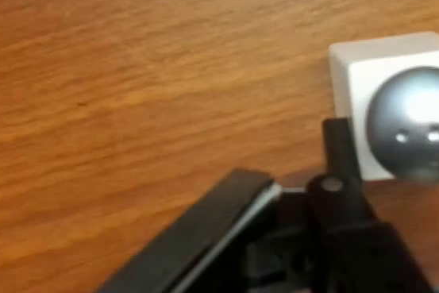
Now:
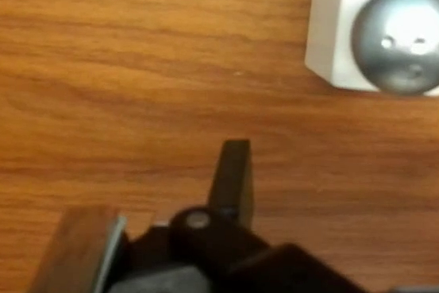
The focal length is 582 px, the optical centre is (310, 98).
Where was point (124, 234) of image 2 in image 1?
on the gripper
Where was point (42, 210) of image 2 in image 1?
out of view
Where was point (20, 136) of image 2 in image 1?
out of view
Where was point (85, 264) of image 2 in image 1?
on the gripper
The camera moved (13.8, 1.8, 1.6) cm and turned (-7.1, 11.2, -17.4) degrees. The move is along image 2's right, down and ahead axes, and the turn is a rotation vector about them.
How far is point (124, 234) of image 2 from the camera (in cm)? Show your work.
Same point in image 1: it moves with the camera, so can't triangulate
Depth by eye ≈ 11.0 cm
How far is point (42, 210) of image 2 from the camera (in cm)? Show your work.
Same point in image 1: out of view, so can't triangulate
Depth by eye ≈ 22.3 cm
